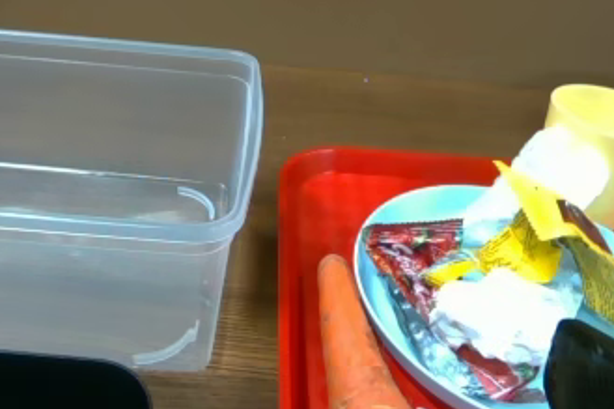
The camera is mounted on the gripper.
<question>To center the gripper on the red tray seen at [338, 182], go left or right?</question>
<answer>right</answer>
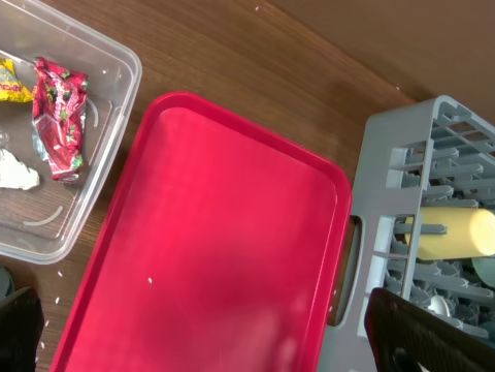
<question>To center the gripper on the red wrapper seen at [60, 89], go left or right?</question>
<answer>left</answer>
